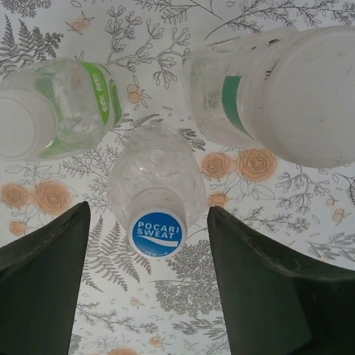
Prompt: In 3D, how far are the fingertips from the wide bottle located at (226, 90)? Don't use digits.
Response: Seven centimetres

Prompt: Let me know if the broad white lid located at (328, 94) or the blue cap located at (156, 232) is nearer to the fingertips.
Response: The blue cap

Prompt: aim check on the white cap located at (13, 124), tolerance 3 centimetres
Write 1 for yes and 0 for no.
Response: 0

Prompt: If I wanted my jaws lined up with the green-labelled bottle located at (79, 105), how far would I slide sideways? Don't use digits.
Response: Left: four centimetres

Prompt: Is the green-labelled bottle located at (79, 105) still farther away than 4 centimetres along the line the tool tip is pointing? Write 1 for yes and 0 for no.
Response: 1

